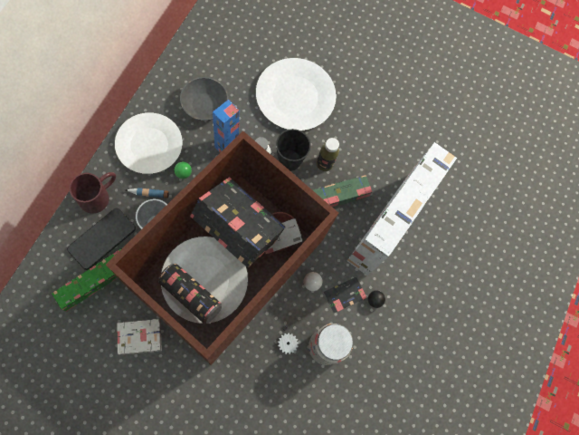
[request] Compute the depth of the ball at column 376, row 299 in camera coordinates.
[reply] 1.32 m
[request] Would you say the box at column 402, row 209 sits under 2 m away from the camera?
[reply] yep
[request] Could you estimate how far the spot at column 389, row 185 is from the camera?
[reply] 1.44 m
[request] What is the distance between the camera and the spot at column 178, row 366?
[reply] 1.27 m
